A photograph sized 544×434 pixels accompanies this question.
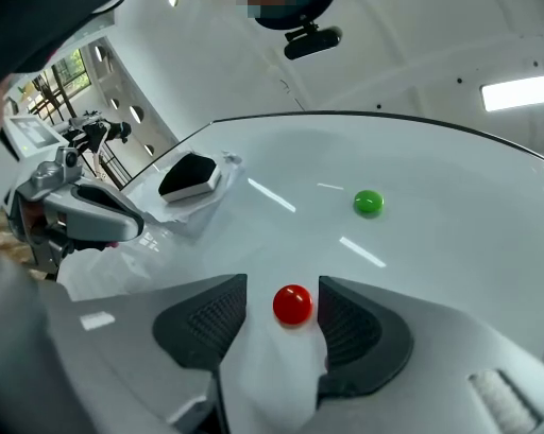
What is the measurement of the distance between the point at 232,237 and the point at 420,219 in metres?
0.20

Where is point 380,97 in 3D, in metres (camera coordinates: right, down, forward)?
(1.364, -1.482, 1.407)

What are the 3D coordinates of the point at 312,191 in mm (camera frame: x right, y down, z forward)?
(49, -30, 186)

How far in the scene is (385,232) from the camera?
127 millimetres

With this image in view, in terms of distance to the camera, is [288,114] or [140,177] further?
[140,177]

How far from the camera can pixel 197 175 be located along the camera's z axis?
0.24 m

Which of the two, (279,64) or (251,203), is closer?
(251,203)

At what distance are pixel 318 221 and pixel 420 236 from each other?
99mm

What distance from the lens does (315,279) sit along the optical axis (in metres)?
0.13

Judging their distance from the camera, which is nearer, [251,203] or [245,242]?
[245,242]

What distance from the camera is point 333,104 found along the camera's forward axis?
186.5 cm

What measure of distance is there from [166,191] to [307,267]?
0.26 m

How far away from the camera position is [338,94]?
5.603 feet

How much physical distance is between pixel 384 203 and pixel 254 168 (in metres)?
0.20

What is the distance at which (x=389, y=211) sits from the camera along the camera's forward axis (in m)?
0.14

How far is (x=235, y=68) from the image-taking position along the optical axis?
1.51 m

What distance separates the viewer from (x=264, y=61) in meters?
1.36
